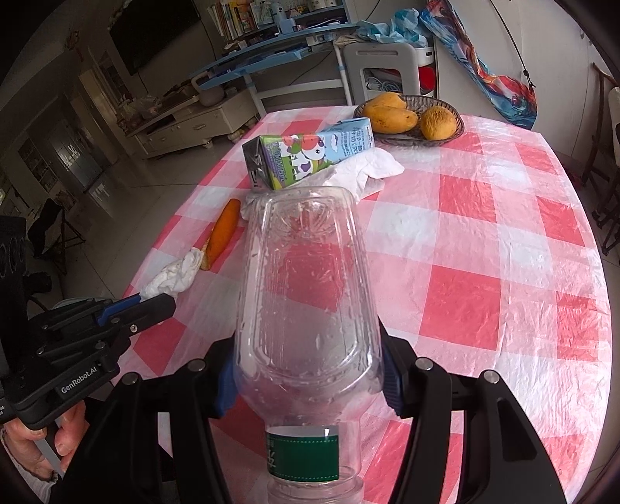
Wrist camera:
(1) depth of pixel (295, 125)
Reply in plain English.
Solution: Depth: 33.1 centimetres.
(2) I'd like to know how much farther pixel (300, 118) is than pixel (481, 309) from where the camera is. Reply in plain English.
Solution: 21.8 centimetres behind.
(3) closest to cam between pixel (396, 295) and pixel (486, 148)? Reply in plain English.
Solution: Pixel (396, 295).
(4) Depth to pixel (145, 301), please. Reply in plain English.
Solution: Around 13.0 centimetres.
(5) Tell me how far into the scene pixel (472, 190) sits, measured from the camera. Reply in plain English.
Solution: Maybe 18.0 centimetres.
